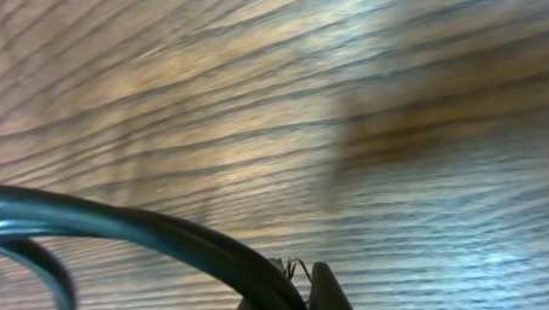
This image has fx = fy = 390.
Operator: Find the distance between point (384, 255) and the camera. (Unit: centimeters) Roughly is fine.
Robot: The camera is 13 centimetres from point (384, 255).
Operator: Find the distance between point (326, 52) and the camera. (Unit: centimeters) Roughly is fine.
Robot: The camera is 11 centimetres from point (326, 52).
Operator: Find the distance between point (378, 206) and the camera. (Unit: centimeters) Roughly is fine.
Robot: The camera is 12 centimetres from point (378, 206).
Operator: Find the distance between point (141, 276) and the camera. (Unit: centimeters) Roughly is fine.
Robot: The camera is 18 centimetres from point (141, 276).
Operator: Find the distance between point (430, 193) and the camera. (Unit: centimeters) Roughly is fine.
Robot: The camera is 11 centimetres from point (430, 193).
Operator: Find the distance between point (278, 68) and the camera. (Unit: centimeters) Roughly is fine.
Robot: The camera is 12 centimetres from point (278, 68).
